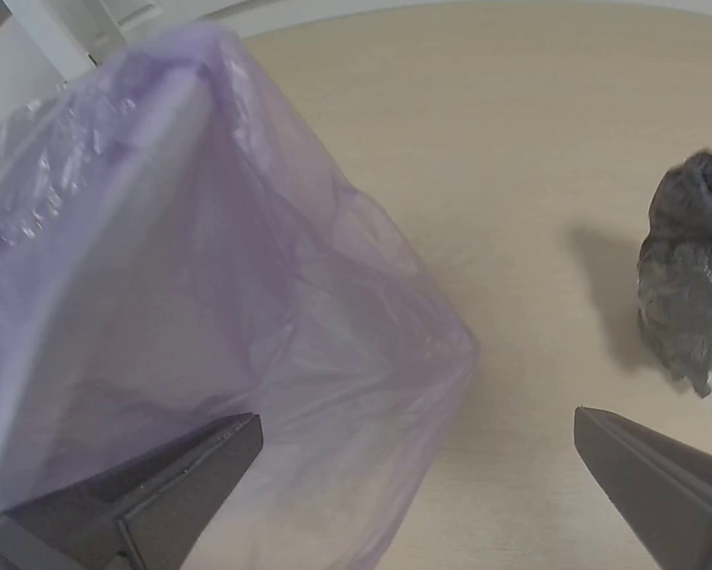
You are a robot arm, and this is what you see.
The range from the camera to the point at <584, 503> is 19.2 cm.
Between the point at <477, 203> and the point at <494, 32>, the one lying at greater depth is the point at <494, 32>.
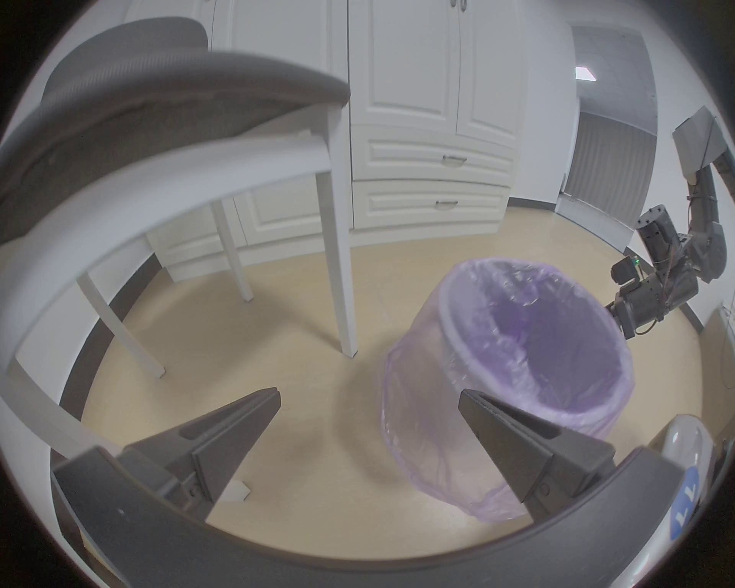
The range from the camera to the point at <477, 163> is 65.9 cm.
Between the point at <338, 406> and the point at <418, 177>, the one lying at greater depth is the point at <418, 177>.
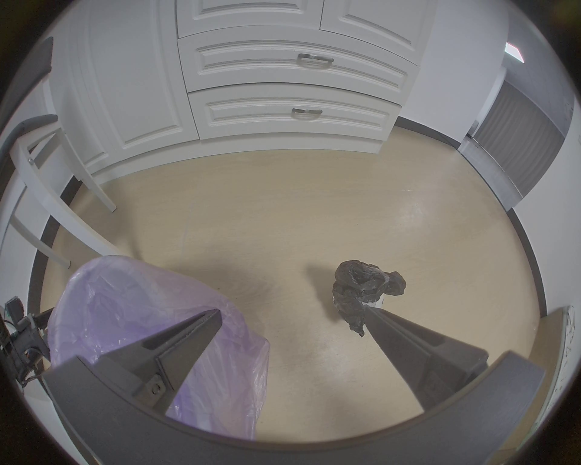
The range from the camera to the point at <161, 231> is 37.8 cm.
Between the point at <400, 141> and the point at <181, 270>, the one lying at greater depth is the point at <400, 141>.
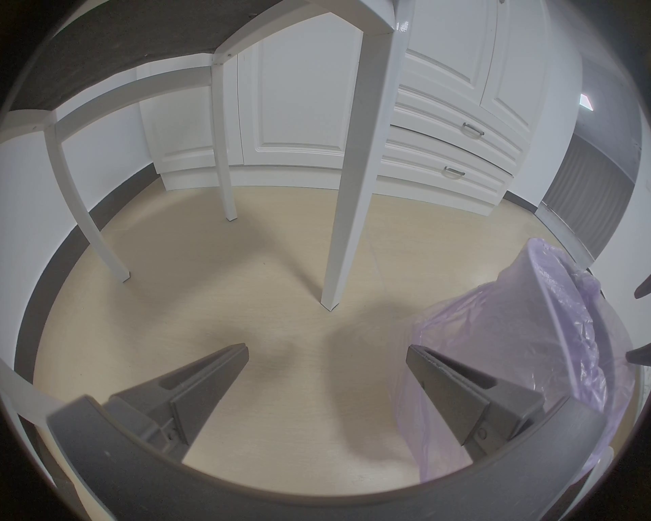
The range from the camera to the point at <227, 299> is 29.6 cm.
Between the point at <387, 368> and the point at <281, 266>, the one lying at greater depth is the point at <281, 266>.
